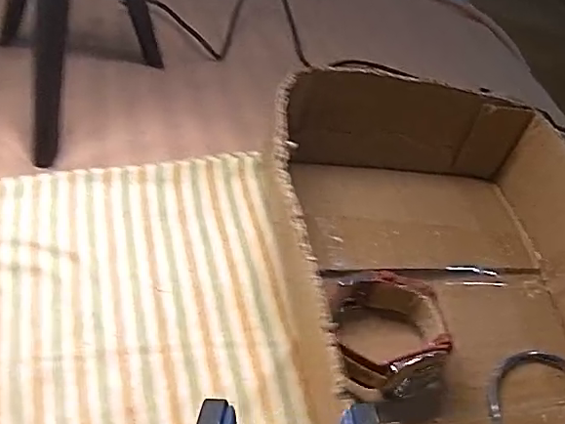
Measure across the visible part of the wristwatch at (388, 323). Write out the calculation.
Real size ≈ 6.0 cm
Edges: (374, 271), (409, 396)
Size in the image = √((409 - 374)² + (396 - 271)²) = 130 px
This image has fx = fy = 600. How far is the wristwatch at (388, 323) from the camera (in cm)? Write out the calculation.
Distance from the camera = focal length × real size / size in the image = 600 × 6.0 / 130 = 27.7 cm
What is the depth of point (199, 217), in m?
0.302
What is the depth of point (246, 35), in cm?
43.3
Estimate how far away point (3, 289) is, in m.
0.248
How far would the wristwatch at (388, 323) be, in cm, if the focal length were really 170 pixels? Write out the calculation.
Distance from the camera = focal length × real size / size in the image = 170 × 6.0 / 130 = 7.8 cm
